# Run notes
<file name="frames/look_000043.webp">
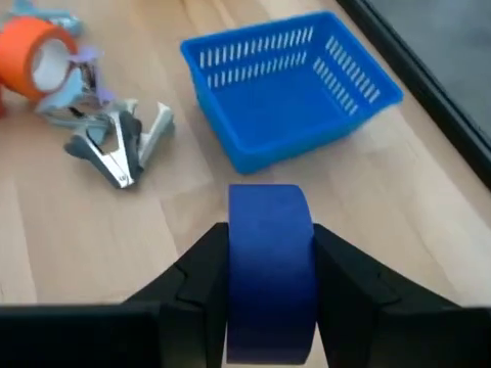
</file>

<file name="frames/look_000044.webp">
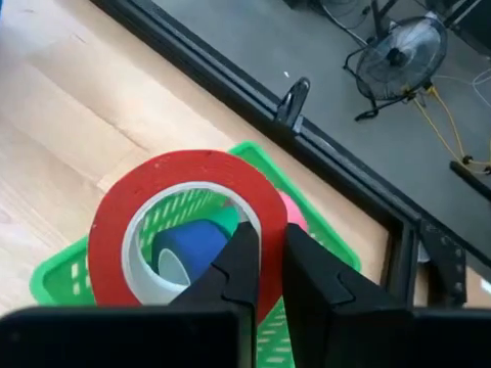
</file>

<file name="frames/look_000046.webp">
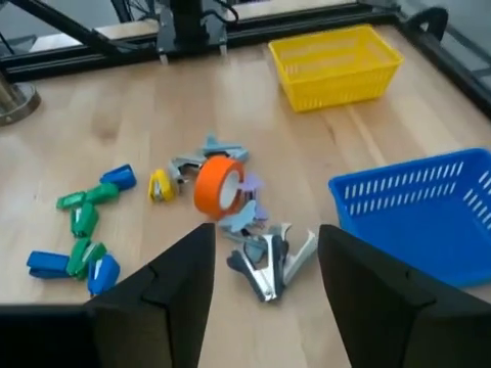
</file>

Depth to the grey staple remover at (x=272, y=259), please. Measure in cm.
28.6
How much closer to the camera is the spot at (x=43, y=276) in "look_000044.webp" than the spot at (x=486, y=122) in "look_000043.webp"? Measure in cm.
144.6
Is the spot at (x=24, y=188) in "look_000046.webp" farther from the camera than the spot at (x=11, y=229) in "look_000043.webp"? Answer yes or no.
Yes
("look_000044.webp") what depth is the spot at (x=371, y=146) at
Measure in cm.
192.3
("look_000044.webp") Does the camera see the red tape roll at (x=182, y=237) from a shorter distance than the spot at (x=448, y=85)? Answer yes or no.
Yes
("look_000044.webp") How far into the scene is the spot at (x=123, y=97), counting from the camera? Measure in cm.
26.7
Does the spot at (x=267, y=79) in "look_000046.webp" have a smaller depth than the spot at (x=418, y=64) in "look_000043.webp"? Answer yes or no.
No
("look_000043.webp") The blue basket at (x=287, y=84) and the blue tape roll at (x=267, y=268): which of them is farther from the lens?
blue basket
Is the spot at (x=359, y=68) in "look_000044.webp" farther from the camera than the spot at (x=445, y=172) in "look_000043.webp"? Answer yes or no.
Yes
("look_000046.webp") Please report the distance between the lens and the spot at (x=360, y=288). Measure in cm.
7.7
